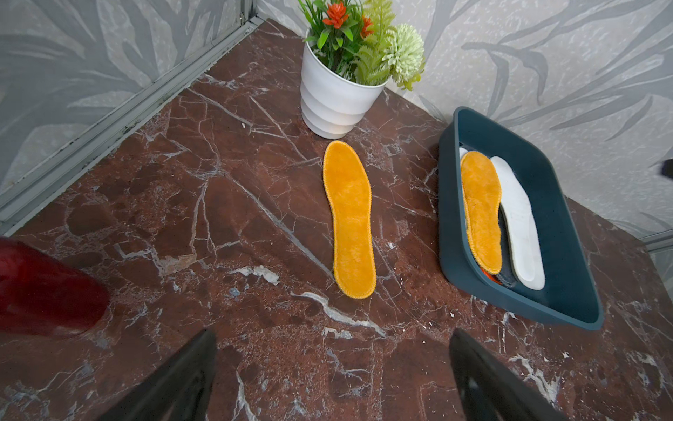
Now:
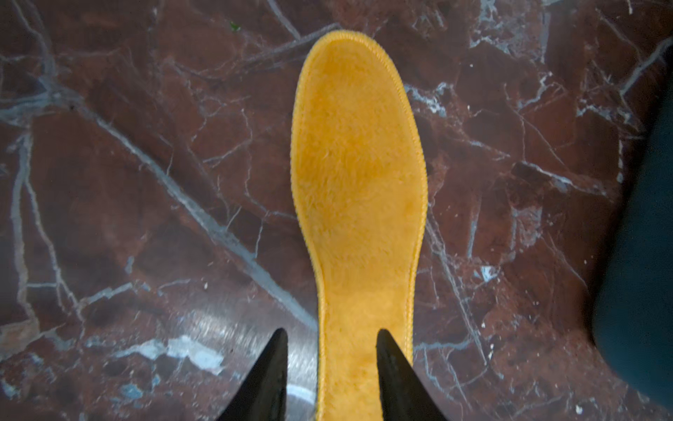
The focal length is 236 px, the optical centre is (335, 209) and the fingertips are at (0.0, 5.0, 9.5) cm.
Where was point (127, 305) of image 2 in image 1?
[237, 250]
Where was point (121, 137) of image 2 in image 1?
[241, 186]
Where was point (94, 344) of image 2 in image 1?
[219, 267]
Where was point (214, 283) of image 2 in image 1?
[275, 242]
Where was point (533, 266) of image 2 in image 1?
[410, 244]
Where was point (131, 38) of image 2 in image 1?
[248, 156]
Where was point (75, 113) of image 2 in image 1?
[225, 177]
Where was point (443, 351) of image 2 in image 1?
[379, 279]
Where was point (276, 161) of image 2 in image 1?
[299, 197]
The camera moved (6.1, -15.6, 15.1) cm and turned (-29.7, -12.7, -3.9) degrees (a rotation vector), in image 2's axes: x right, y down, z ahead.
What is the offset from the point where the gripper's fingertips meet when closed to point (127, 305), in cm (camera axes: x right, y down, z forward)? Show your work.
Match in image 1: (237, 250)
Lens distortion: small
With the camera's turn undone = (237, 250) rotated by (29.7, 12.7, 3.9) degrees = (293, 120)
Shift in y = 120 − 305 = -185 px
Pixels from centre = 120 − 209 = -89 px
Depth = (focal length × move down − pixels from centre × move ahead) / shift = (236 × (-15.6) − (-89) × 15.1) / (-185) = (-3681.6 − (-1343.9)) / (-185) = -2337.7 / (-185) = 12.6 cm
Right of the camera ≈ -11.1 cm
Down from the camera ≈ 4.8 cm
Offset = (right, down, depth) − fingertips = (-11.1, 4.8, 12.6) − (0.0, 5.0, 9.5) = (-11.1, -0.2, 3.1) cm
Between the fingers? no
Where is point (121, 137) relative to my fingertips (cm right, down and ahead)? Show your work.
Match in image 1: (241, 186)
Lens distortion: small
With the camera's turn undone = (241, 186) rotated by (29.7, 12.7, 3.9) degrees = (292, 43)
Shift in x = 292 − 121 = 171 px
Pixels from centre = 292 − 335 = -43 px
Depth = (focal length × move right − pixels from centre × move ahead) / shift = (236 × 6.1 − (-43) × 15.1) / 171 = (1439.6 − (-649.3)) / 171 = 2088.9 / 171 = 12.2 cm
Right of the camera ≈ -11.1 cm
Down from the camera ≈ -3.5 cm
Offset = (right, down, depth) − fingertips = (-11.1, -3.5, 12.2) − (0.0, 5.0, 9.5) = (-11.1, -8.5, 2.7) cm
Between the fingers? no
